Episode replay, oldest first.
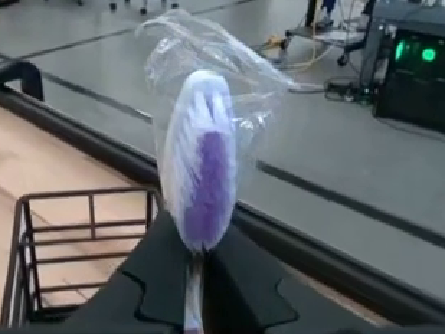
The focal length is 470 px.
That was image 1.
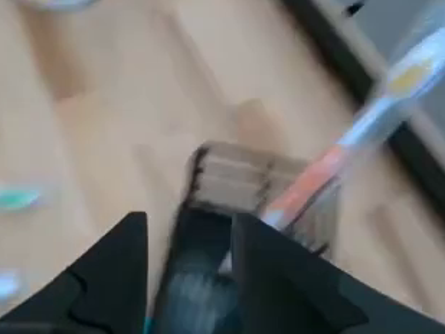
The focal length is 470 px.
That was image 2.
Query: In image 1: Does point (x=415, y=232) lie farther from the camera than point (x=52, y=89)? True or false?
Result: false
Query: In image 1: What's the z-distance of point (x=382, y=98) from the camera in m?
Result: 2.81 metres
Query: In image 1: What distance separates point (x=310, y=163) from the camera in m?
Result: 2.27 metres
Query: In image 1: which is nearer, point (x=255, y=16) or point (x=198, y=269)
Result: point (x=198, y=269)
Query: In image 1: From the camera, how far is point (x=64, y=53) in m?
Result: 3.35 metres
